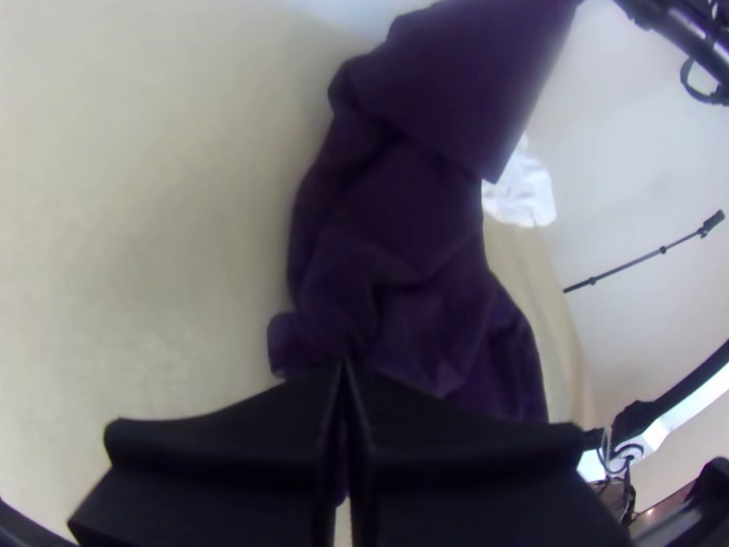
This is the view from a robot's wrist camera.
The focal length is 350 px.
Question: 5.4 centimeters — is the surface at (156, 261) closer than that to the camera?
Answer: no

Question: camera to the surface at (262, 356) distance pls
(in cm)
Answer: Close to 15 centimeters.

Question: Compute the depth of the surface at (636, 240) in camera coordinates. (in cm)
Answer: The surface at (636, 240) sits about 138 centimeters away.

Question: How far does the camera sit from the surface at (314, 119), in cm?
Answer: The camera is 26 centimeters from the surface at (314, 119).

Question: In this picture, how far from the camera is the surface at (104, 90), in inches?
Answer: Looks like 5 inches.

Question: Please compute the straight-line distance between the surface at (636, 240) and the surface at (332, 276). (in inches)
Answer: It's about 74 inches.

